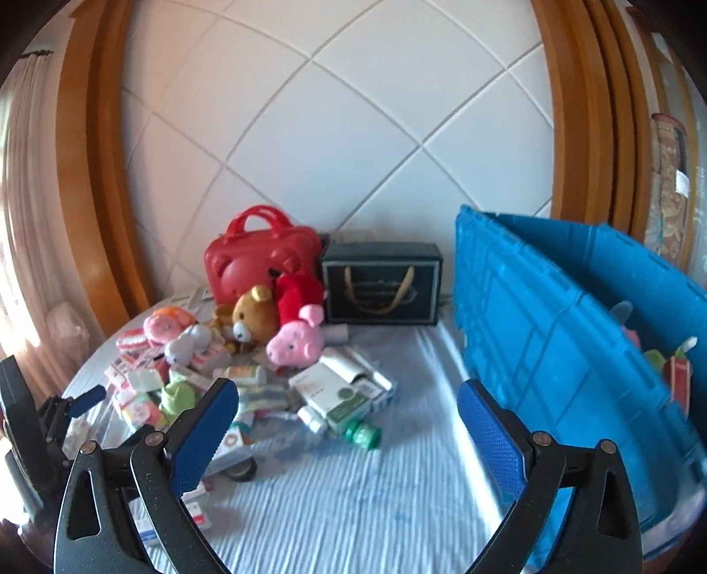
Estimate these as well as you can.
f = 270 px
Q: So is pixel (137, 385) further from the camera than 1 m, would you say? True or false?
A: False.
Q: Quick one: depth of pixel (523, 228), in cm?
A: 46.4 cm.
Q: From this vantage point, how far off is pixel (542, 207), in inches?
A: 27.5 in.
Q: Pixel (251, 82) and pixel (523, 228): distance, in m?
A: 0.836 m.
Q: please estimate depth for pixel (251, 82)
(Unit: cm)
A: 58.6 cm.
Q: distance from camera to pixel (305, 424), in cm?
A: 43.1 cm.
